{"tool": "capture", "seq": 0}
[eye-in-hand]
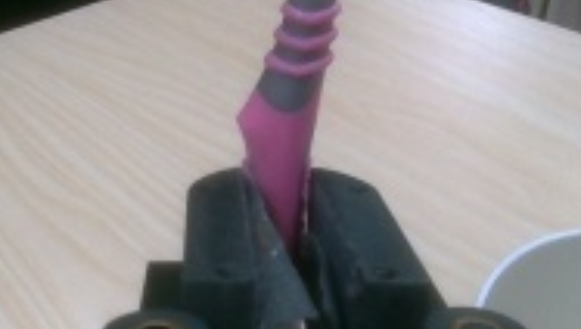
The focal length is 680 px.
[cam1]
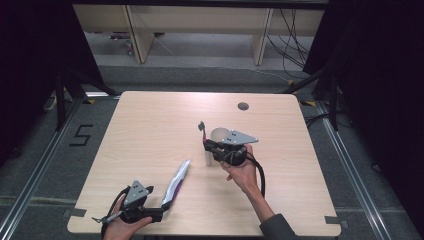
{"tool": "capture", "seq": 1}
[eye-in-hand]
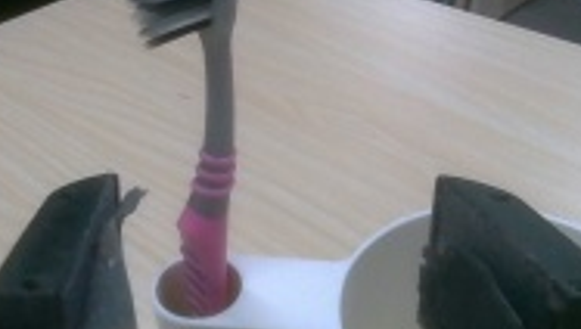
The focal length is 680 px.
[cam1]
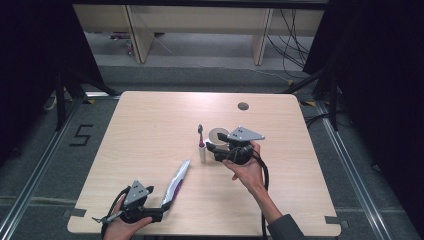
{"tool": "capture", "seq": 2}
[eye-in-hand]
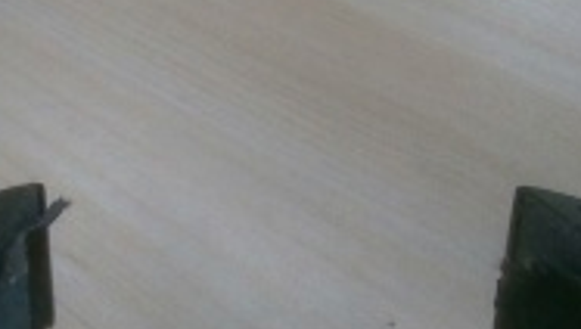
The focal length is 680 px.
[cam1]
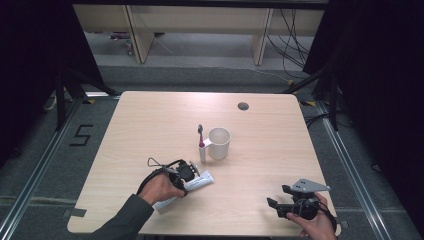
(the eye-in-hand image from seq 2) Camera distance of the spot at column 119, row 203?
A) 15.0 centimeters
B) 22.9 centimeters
A) 15.0 centimeters
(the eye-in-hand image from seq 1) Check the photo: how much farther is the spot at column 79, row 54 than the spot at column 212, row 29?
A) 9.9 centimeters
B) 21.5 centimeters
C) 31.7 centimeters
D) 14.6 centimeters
C) 31.7 centimeters
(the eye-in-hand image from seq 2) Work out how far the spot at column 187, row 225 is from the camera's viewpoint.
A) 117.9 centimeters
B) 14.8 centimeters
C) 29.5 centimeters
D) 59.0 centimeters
B) 14.8 centimeters
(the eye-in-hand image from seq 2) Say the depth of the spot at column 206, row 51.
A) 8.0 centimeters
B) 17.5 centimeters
B) 17.5 centimeters
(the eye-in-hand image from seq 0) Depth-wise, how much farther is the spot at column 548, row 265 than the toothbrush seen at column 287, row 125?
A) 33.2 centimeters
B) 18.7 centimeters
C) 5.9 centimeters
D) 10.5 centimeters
C) 5.9 centimeters
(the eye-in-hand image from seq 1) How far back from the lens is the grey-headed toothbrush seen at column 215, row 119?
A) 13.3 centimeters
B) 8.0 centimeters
A) 13.3 centimeters
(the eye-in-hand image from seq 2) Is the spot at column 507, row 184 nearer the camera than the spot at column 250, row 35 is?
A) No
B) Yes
B) Yes
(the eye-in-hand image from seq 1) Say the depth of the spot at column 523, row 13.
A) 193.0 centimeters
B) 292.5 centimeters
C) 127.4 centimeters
A) 193.0 centimeters
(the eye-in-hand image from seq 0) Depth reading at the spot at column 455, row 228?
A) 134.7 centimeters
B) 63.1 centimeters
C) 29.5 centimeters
C) 29.5 centimeters
